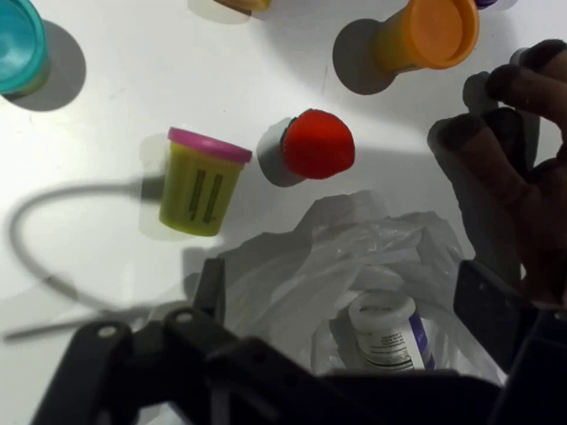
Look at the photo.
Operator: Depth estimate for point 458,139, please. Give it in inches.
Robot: 12.9 in
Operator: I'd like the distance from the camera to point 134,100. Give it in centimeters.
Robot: 26.5 cm
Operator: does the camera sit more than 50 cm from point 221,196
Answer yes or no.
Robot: no
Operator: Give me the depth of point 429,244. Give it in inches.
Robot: 10.6 in
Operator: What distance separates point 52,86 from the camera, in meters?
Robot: 0.250 m
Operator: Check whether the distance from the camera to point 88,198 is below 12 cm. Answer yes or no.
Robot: no
